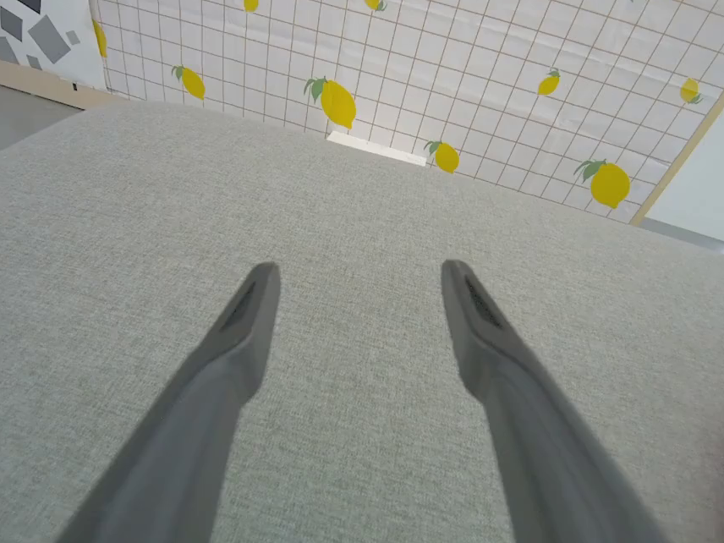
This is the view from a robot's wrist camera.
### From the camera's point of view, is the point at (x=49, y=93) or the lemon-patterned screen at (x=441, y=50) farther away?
point at (x=49, y=93)

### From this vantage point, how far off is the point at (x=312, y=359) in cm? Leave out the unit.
19.8

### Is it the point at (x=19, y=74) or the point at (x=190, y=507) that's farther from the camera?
point at (x=19, y=74)

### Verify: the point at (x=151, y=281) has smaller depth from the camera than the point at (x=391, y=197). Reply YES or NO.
YES

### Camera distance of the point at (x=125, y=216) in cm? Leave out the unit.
24.8

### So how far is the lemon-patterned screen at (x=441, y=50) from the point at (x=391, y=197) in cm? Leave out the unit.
55.7

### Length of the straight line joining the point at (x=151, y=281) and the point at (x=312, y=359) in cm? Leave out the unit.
9.6

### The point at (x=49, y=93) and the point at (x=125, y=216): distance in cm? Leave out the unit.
104.7

